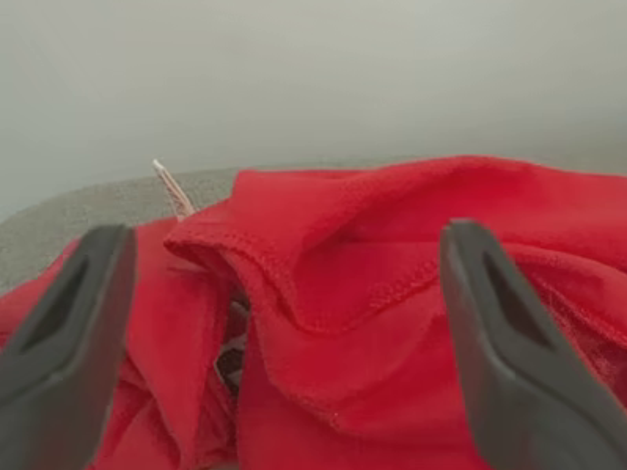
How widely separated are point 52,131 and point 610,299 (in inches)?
16.32

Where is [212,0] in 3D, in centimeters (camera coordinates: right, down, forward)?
(-6.1, -14.6, 46.9)

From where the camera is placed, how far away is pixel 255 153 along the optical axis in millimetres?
553

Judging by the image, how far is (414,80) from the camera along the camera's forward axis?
53.8cm

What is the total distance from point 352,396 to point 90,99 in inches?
14.97

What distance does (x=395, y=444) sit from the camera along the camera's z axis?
0.177 m

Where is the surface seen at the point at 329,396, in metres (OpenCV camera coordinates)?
(0.004, 0.036, 0.171)

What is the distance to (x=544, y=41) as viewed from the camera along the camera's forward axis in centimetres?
53.8

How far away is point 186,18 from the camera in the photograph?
473 millimetres

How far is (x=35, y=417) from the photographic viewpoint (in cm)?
7.8

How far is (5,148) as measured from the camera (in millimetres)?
507

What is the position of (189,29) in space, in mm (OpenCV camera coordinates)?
(-77, -130, 477)

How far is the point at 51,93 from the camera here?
48.7 centimetres

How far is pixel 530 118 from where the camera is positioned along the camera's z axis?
0.584m
